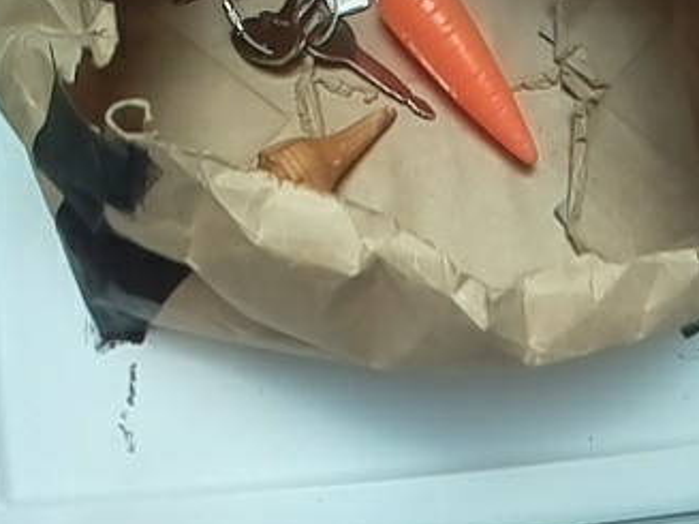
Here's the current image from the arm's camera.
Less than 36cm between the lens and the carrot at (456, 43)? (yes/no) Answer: Yes.
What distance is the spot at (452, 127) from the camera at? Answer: 30.3cm.
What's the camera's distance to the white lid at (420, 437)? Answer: 27.8cm.
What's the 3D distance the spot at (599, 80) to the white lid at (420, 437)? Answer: 16.6cm.
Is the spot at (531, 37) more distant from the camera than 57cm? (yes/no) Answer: No.
